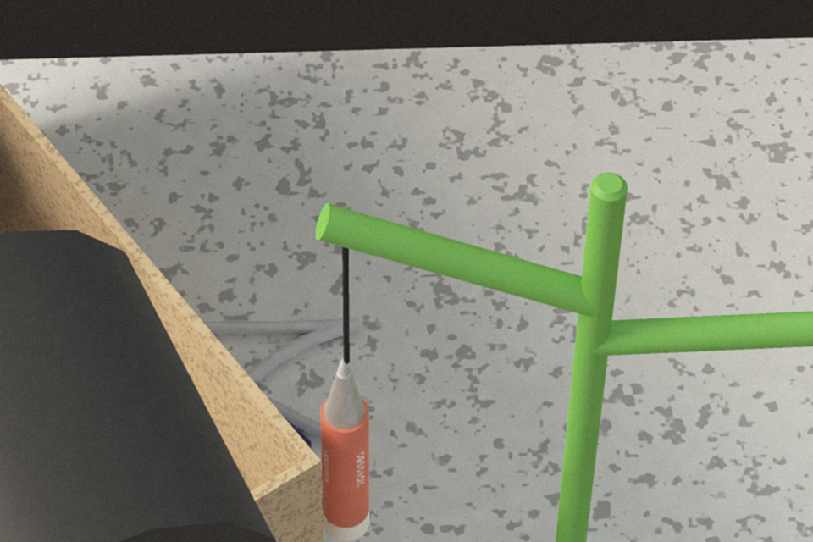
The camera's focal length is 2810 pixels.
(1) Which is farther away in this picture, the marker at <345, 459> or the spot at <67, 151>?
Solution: The spot at <67, 151>.
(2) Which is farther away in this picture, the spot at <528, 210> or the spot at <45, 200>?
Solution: The spot at <528, 210>.
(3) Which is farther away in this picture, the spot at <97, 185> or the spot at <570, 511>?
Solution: The spot at <97, 185>.
